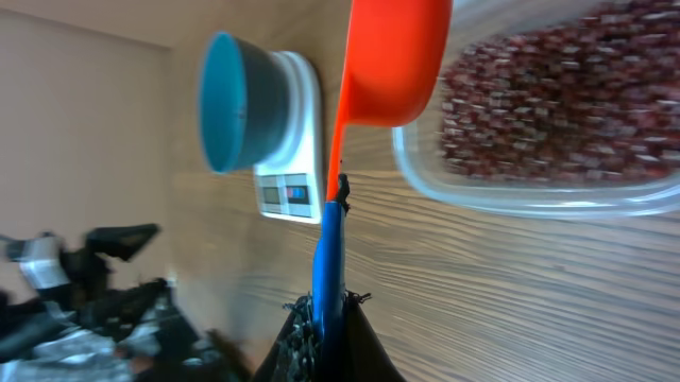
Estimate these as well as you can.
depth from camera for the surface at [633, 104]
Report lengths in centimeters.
16.2 centimeters.

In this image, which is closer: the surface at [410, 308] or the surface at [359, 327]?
The surface at [359, 327].

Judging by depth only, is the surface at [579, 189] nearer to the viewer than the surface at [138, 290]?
Yes.

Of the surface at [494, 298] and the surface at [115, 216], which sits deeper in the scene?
The surface at [115, 216].

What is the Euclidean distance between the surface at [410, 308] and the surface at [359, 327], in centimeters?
26.6 centimeters.

